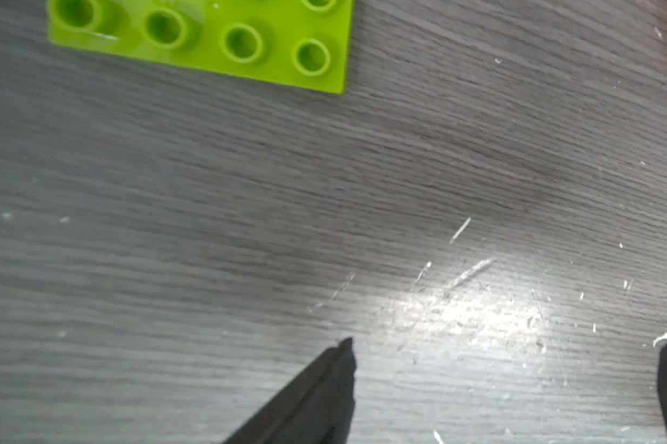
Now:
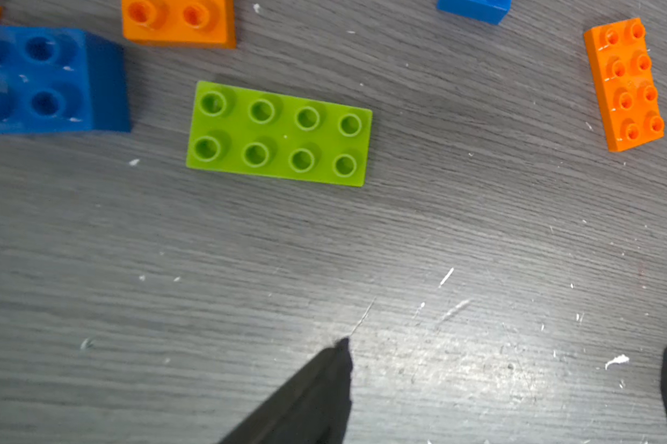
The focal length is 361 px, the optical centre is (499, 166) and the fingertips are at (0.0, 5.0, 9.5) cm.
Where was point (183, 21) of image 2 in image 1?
out of view
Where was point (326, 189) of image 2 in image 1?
[287, 97]
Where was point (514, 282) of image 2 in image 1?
[549, 238]
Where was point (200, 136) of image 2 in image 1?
out of view
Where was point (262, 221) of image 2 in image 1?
[193, 139]
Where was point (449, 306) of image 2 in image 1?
[463, 268]
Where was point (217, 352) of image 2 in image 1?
[138, 323]
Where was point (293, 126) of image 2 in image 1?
out of view
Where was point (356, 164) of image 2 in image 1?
[330, 56]
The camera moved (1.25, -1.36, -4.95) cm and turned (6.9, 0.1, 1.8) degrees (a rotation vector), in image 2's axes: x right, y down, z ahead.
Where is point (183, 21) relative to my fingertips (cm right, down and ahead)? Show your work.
Same point in image 1: out of view, so can't triangulate
Depth by eye ≈ 13.1 cm
Right of the camera ≈ -11.5 cm
Down from the camera ≈ -5.0 cm
From the fingertips = (right, down, depth) − fingertips = (-11.5, -5.0, 13.1) − (0.0, 5.0, 9.5) = (-11.5, -10.0, 3.6) cm
Between the fingers? no
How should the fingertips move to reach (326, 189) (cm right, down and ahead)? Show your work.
Same point in image 1: (287, 97)
Lens distortion: small, but non-square pixels can throw off triangulation
Depth by eye ≈ 15.8 cm
Right of the camera = (x − centre x) × depth ÷ focal length = (326 − 499) × 15.8 ÷ 361 = -7.6 cm
Down from the camera = (y − centre y) × depth ÷ focal length = (189 − 166) × 15.8 ÷ 361 = 1.0 cm
From the fingertips = (right, down, depth) − fingertips = (-7.6, 1.0, 15.8) − (0.0, 5.0, 9.5) = (-7.6, -4.0, 6.3) cm
Between the fingers? no
